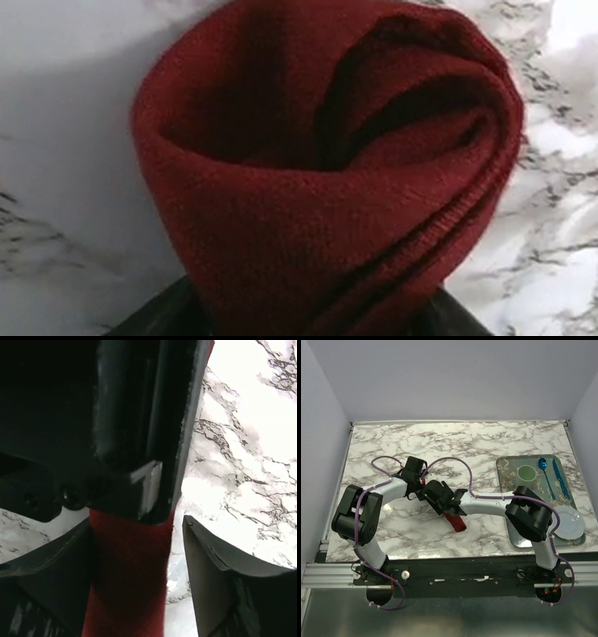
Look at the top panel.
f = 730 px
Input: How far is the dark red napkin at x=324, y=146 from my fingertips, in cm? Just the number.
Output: 3.2
